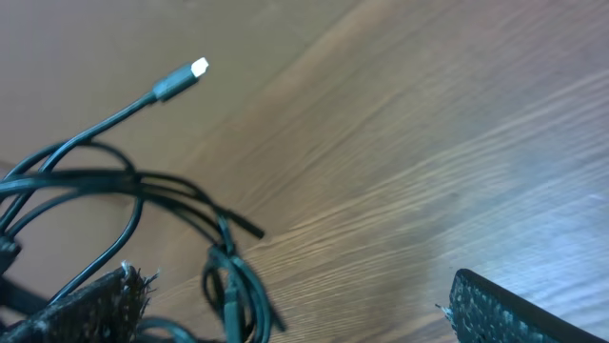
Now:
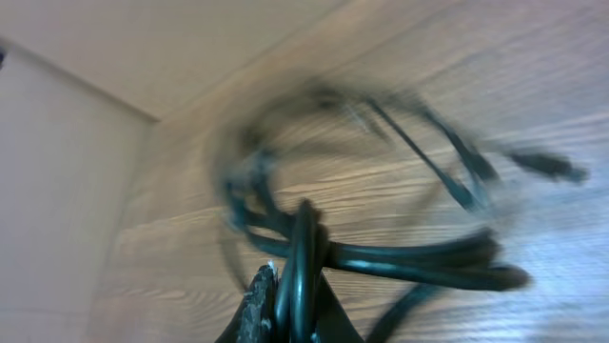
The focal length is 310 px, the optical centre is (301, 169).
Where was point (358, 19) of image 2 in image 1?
[300, 79]
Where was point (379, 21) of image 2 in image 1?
[317, 78]
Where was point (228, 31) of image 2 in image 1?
[187, 108]
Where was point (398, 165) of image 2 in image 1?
[356, 200]
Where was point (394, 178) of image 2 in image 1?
[355, 213]
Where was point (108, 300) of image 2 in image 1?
out of view
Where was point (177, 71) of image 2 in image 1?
[144, 152]
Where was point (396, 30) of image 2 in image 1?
[333, 84]
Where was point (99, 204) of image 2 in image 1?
hidden
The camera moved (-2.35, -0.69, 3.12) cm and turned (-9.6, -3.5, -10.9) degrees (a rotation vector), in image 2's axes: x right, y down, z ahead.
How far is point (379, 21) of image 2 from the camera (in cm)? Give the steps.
Match in image 1: (317, 78)
Lens distortion: small
Without the rotation = (317, 78) rotated by (9.6, 3.5, 10.9) degrees = (361, 25)
Shift in x = 361 - 379 = -18 px
Pixels from centre = 361 - 301 = 60 px
Depth = (focal length · move right - pixels from centre · move ahead) / shift = (310 · (-2.35) - 60 · 3.12) / (-18) = (-728.5 - 187.2) / (-18) = -915.7 / (-18) = 50.9 cm
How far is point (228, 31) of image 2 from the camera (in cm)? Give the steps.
Match in image 1: (187, 108)
Lens distortion: small
Without the rotation = (187, 108) rotated by (9.6, 3.5, 10.9) degrees = (221, 34)
Shift in x = 221 - 228 = -7 px, too small to triangulate
Estimated depth ≈ 70.4 cm
